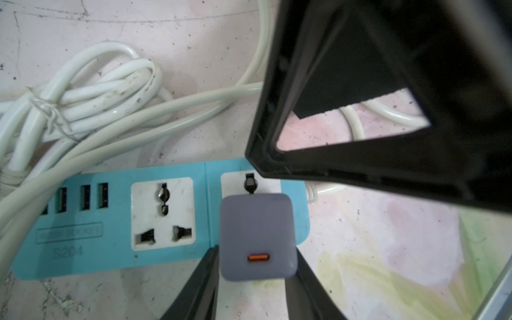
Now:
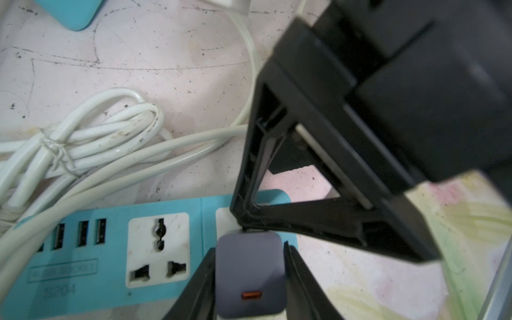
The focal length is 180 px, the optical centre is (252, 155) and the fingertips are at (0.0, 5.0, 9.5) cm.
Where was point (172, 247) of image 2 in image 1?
[176, 212]
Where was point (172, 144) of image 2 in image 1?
[173, 105]
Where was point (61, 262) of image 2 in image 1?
[66, 224]
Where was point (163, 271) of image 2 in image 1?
[169, 235]
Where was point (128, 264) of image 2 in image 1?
[132, 228]
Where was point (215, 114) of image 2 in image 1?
[219, 73]
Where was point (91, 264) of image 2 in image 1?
[95, 227]
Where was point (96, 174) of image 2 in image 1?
[94, 137]
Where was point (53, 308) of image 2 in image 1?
[62, 268]
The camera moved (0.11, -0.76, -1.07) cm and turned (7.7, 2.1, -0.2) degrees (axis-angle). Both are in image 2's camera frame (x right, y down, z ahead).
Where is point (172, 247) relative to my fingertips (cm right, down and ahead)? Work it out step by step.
Match in image 1: (176, 212)
Lens distortion: small
With the camera's turn undone = (176, 212) rotated by (-7.7, -2.1, 0.2) degrees = (163, 241)
Shift in x = 163 - 172 = -9 px, too small to triangulate
Estimated depth ≈ 10.3 cm
Right of the camera ≈ -4.6 cm
Down from the camera ≈ 4.9 cm
From the fingertips = (right, down, depth) - fingertips = (-4.6, 4.9, 10.3) - (0.0, 5.0, 9.5) = (-4.6, -0.1, 0.8) cm
Between the fingers? maybe
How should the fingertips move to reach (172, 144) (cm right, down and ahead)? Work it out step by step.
Match in image 1: (173, 105)
Lens distortion: small, but non-square pixels can throw off triangulation
Estimated depth ≈ 13.1 cm
Right of the camera = (x - centre x) · depth / focal length = (172 - 252) · 13.1 / 180 = -5.8 cm
Down from the camera = (y - centre y) · depth / focal length = (144 - 155) · 13.1 / 180 = -0.8 cm
From the fingertips = (right, down, depth) - fingertips = (-5.8, -0.8, 13.1) - (0.0, 5.0, 9.5) = (-5.8, -5.8, 3.6) cm
Between the fingers? no
